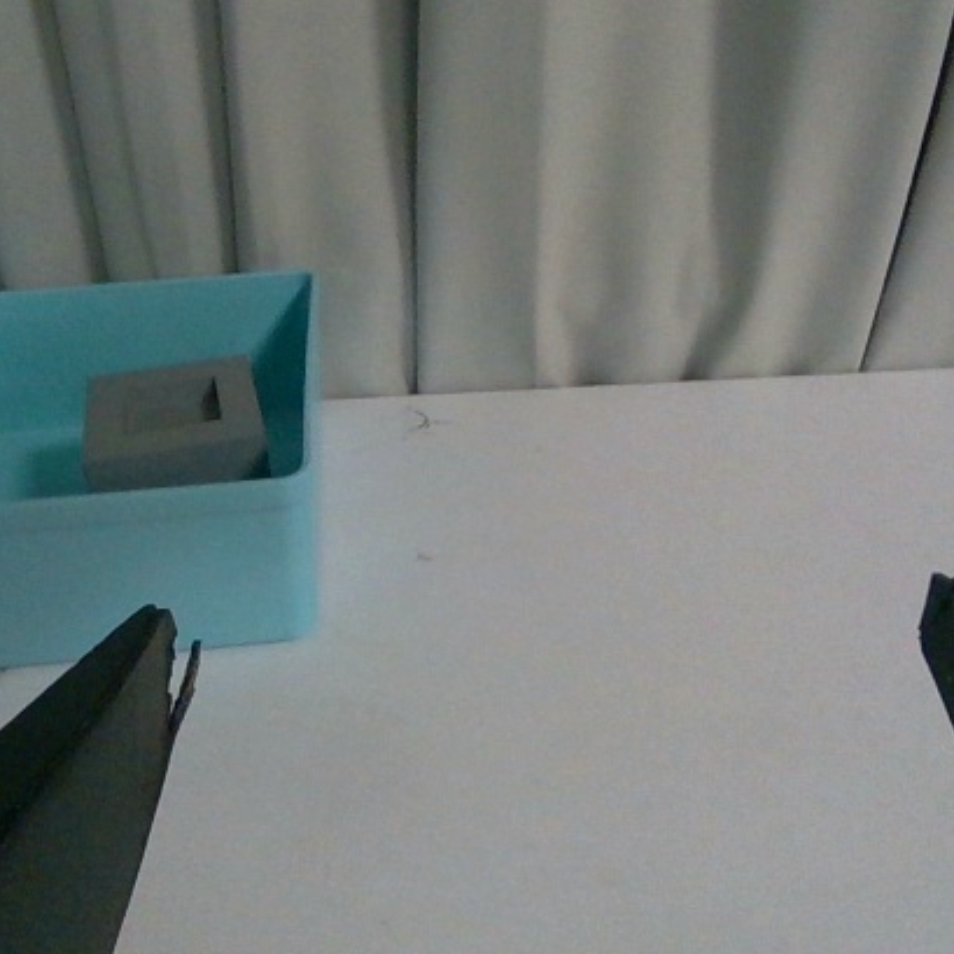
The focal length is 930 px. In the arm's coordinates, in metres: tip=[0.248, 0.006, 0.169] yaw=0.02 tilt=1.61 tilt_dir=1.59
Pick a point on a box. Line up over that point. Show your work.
Box: pixel (40, 560)
Where the gripper would land: below the picture
Error right in the picture: about -0.188 m
Error up in the picture: about 0.249 m
Picture right, in the arm's axes = (cos(yaw), sin(yaw)) = (cos(0.02), sin(0.02)) = (1.000, 0.020)
Picture up, in the arm's axes = (-sin(yaw), cos(yaw)) = (-0.020, 1.000)
Move = error right * picture right + error up * picture up = -0.188 * (1.000, 0.020) + 0.249 * (-0.020, 1.000) = (-0.193, 0.245) m
Goal = tip + move = (0.248, 0.006) + (-0.193, 0.245) = (0.055, 0.251) m
Distance to move = sqrt((-0.193)^2 + 0.245^2) = 0.312 m
Lined up before the move (within 0.02 m)? 0.312 >= 0.02, so no
